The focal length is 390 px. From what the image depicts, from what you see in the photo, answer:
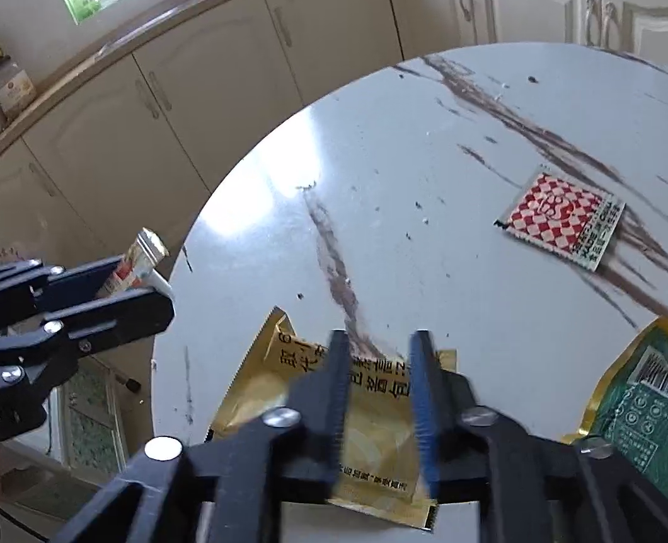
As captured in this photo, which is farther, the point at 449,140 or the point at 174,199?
the point at 174,199

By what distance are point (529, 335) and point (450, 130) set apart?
17.3 cm

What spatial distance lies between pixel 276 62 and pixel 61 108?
2.232ft

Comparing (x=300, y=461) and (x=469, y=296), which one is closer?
(x=300, y=461)

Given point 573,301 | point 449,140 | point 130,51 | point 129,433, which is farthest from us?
point 129,433

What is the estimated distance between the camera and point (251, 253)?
0.817ft

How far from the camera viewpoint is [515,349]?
15.9 centimetres

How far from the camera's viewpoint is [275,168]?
30.2 centimetres

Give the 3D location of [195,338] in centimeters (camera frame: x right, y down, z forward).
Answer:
(-8.3, 4.1, 22.0)

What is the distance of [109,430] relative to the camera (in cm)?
84.0

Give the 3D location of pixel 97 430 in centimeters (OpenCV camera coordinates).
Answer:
(-60.0, 40.4, 79.0)

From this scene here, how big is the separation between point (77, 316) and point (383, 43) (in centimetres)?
136.9

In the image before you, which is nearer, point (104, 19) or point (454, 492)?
point (454, 492)

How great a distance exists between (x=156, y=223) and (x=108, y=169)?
0.265m

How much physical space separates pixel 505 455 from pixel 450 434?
0.013 meters

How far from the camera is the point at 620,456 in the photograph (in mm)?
55

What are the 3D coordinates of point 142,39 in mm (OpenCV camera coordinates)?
(-551, -619, 840)

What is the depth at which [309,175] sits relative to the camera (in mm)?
282

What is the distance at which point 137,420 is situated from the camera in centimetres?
100.1

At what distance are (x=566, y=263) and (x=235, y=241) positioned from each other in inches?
8.15

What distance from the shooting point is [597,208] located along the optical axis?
7.25 inches

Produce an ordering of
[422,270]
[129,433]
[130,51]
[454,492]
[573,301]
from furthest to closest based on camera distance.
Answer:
[129,433], [130,51], [422,270], [573,301], [454,492]

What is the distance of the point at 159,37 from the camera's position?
2.832 feet
